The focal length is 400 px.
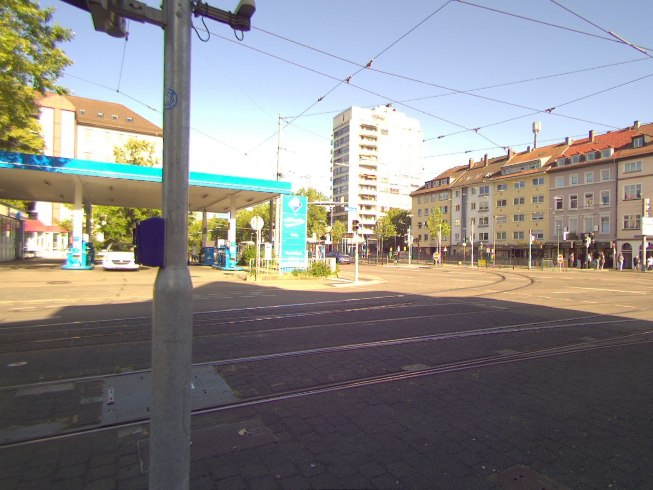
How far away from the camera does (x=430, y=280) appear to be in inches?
721

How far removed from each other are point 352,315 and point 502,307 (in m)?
3.94

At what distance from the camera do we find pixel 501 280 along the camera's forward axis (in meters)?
17.9

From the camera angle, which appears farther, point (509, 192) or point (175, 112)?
point (509, 192)

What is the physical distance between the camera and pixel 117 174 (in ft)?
66.6

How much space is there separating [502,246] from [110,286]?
70917 mm

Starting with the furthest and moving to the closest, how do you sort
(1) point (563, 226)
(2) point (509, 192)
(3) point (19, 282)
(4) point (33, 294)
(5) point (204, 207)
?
(2) point (509, 192)
(1) point (563, 226)
(5) point (204, 207)
(3) point (19, 282)
(4) point (33, 294)

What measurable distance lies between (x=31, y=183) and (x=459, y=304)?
85.1 ft

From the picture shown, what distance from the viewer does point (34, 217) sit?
47.7 metres

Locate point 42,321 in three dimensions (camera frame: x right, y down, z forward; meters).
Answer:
(-4.95, 1.30, 7.31)

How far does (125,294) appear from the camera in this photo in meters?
13.2

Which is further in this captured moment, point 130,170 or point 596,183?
point 596,183

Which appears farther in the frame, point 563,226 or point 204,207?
point 563,226

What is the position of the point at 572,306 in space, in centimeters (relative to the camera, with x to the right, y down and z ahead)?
(621, 148, 980)

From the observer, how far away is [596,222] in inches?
2160

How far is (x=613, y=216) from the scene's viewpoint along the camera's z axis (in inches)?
2081

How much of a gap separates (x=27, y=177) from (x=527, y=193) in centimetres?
6497

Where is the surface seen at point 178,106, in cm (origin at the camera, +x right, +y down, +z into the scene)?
(-67, -60, 185)

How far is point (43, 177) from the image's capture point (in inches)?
879

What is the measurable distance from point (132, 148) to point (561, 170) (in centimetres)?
6114

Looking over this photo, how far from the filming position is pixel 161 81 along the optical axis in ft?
5.23

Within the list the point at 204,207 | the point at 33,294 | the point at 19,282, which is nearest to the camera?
the point at 33,294

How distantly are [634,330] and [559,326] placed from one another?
1266 mm
